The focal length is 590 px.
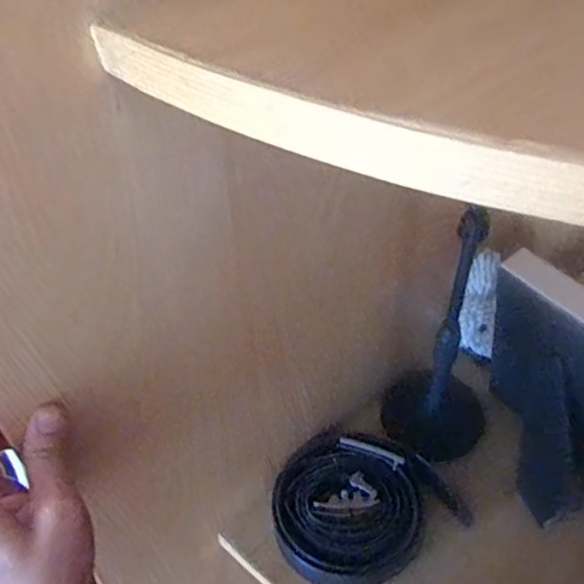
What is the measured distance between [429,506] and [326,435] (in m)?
0.12

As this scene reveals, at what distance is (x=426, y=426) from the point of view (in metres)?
0.60

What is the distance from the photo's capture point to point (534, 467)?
1.967ft

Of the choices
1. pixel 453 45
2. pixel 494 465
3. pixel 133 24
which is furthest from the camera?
pixel 494 465

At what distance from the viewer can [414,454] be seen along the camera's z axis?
23.31 inches

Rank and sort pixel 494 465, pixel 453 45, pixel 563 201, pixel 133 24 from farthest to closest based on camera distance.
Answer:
pixel 494 465 → pixel 453 45 → pixel 133 24 → pixel 563 201

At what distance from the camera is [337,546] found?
53.4 cm

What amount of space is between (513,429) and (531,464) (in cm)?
3.9

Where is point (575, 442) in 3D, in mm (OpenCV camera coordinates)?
(288, 153, 596)

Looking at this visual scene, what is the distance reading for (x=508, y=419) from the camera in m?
0.63

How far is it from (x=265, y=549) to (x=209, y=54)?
1.434ft

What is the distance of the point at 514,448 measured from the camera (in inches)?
24.21

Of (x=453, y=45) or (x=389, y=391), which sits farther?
(x=389, y=391)

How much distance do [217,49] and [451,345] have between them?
1.229 feet

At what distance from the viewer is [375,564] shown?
1.740 feet

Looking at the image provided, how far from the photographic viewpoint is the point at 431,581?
0.53 metres

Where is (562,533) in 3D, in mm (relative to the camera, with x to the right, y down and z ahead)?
(255, 227, 553)

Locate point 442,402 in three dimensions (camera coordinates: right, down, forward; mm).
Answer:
(154, 114, 605)

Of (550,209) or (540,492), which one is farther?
(540,492)

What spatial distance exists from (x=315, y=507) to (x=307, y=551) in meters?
0.04

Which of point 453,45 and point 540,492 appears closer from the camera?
point 453,45

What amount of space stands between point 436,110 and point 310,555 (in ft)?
1.29

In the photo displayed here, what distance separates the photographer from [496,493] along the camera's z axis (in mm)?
585
